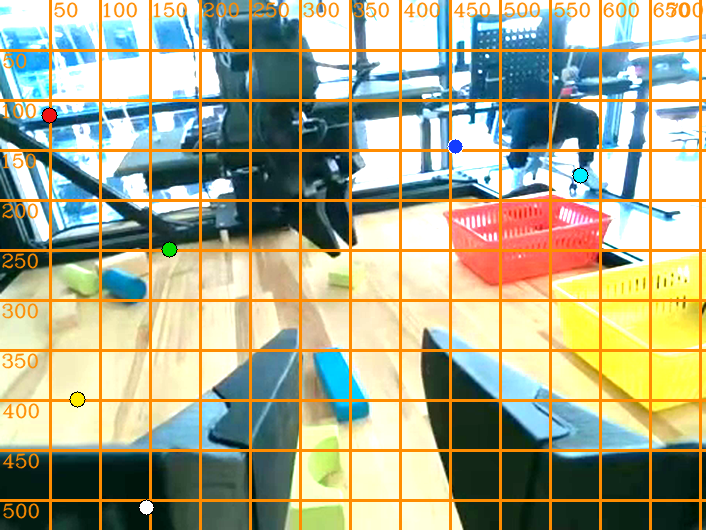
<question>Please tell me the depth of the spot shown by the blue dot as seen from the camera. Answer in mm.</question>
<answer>Approximately 3519 millimetres.</answer>
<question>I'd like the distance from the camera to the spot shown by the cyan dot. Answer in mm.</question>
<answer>Approximately 3494 millimetres.</answer>
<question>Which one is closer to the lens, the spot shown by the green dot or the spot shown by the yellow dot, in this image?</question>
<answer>The spot shown by the yellow dot.</answer>
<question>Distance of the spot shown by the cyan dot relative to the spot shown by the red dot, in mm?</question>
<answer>Approximately 3673 millimetres.</answer>
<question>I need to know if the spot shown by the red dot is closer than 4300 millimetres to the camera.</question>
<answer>Yep.</answer>
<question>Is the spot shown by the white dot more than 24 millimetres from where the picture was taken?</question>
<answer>Yep.</answer>
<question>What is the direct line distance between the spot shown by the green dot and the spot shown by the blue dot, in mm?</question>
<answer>Approximately 3113 millimetres.</answer>
